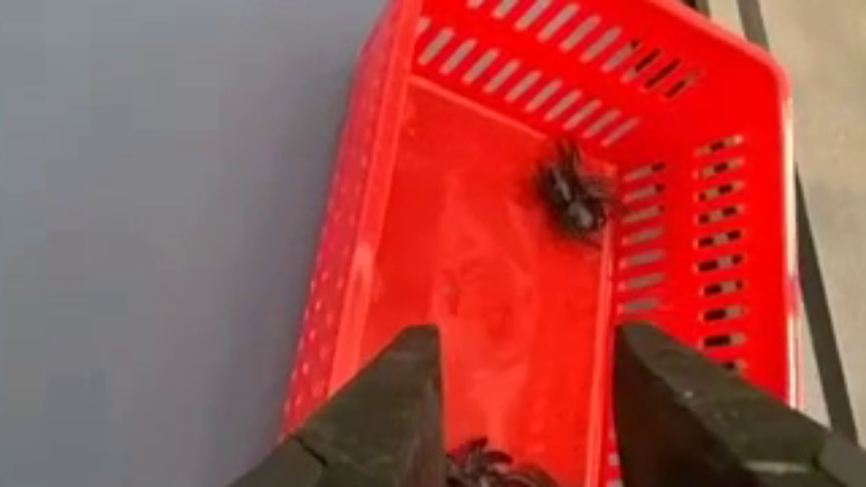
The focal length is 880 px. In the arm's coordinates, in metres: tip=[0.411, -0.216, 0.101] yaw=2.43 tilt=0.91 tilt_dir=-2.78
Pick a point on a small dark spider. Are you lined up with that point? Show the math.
Small dark spider: pixel (577, 196)
Where the gripper would land, going straight down: (243, 471)
Error right in the image ≈ 0.088 m
Error up in the image ≈ 0.081 m
Image right, in the arm's axes = (cos(yaw), sin(yaw)) = (cos(2.43), sin(2.43)) = (-0.757, 0.653)
Image up, in the arm's axes = (-sin(yaw), cos(yaw)) = (-0.653, -0.757)
Move = error right × image right + error up × image up = 0.088 × (-0.757, 0.653) + 0.081 × (-0.653, -0.757) = (-0.120, -0.004) m
Target = tip + move = (0.411, -0.216) + (-0.120, -0.004) = (0.291, -0.220) m
Length of the move = √((-0.120)² + (-0.004)²) = 0.120 m
Lined up (within 0.02 m)? 0.120 ≥ 0.02, so no
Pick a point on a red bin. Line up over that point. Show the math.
Red bin: pixel (529, 52)
Where the gripper would land, going straight down: (243, 471)
Error right in the image ≈ 0.056 m
Error up in the image ≈ 0.106 m
Image right, in the arm's axes = (cos(yaw), sin(yaw)) = (cos(2.43), sin(2.43)) = (-0.757, 0.653)
Image up, in the arm's axes = (-sin(yaw), cos(yaw)) = (-0.653, -0.757)
Move = error right × image right + error up × image up = 0.056 × (-0.757, 0.653) + 0.106 × (-0.653, -0.757) = (-0.112, -0.044) m
Target = tip + move = (0.411, -0.216) + (-0.112, -0.044) = (0.299, -0.260) m
Length of the move = √((-0.112)² + (-0.044)²) = 0.120 m
Lined up to begin with (within 0.02 m)? 0.120 ≥ 0.02, so no
